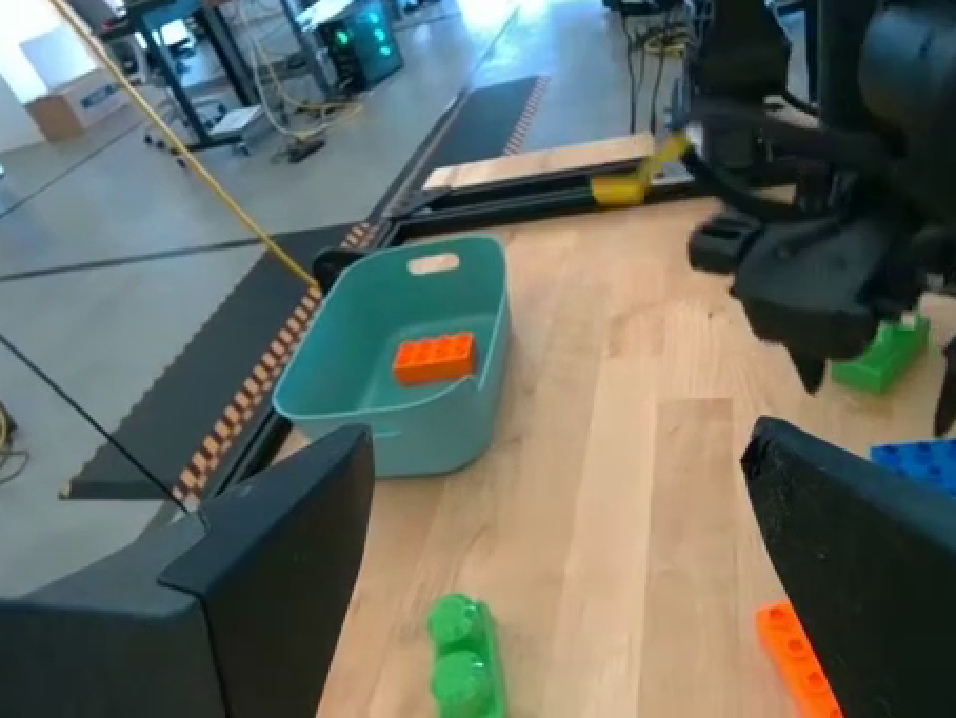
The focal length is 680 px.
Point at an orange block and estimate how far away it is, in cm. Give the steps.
Pixel: (434, 359)
Opposite edges: (394, 365), (475, 353)
Span in the image = sqrt((475 - 394)^2 + (365 - 353)^2) = 82 px
True span ≈ 6.9 cm
Distance from the camera = focal length * true span / span in the image = 680 * 6.9 / 82 = 57.2 cm
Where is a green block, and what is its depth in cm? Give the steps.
Pixel: (466, 674)
Opposite edges: (436, 658), (497, 654)
Span in the image = sqrt((497 - 436)^2 + (658 - 654)^2) = 61 px
True span ≈ 3.1 cm
Distance from the camera = focal length * true span / span in the image = 680 * 3.1 / 61 = 34.6 cm
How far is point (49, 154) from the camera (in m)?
5.58
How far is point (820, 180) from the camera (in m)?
0.27
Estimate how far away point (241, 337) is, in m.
2.53
